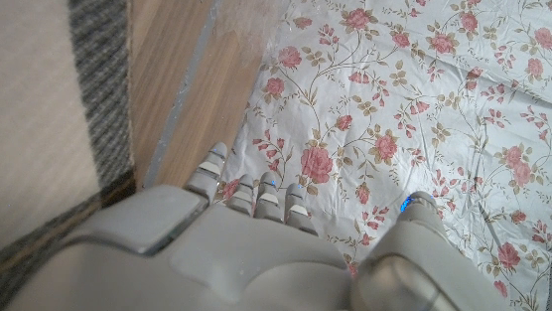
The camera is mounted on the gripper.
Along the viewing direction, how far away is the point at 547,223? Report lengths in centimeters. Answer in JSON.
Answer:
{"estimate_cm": 51.2}
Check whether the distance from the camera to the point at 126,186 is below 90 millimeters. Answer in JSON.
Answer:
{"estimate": false}
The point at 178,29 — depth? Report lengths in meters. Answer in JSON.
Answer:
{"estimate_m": 0.213}
